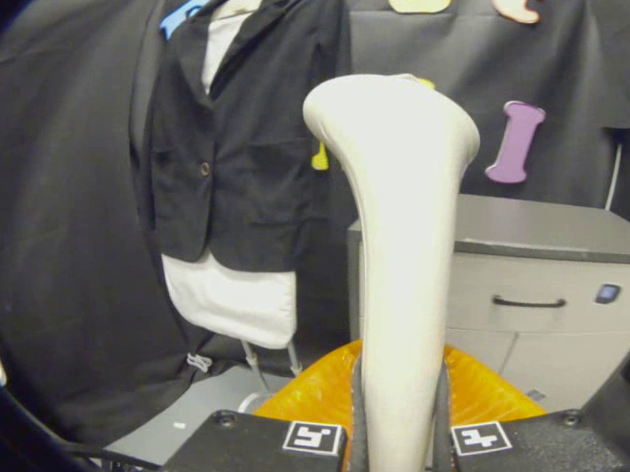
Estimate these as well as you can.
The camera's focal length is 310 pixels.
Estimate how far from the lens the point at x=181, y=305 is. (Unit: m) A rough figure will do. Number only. 0.63
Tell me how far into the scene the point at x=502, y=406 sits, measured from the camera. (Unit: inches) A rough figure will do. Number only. 3
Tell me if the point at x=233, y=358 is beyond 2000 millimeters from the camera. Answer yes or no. no
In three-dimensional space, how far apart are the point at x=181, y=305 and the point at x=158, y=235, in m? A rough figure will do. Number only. 0.18
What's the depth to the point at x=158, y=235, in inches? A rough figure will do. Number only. 24
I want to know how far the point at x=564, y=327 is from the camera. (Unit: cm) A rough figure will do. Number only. 34
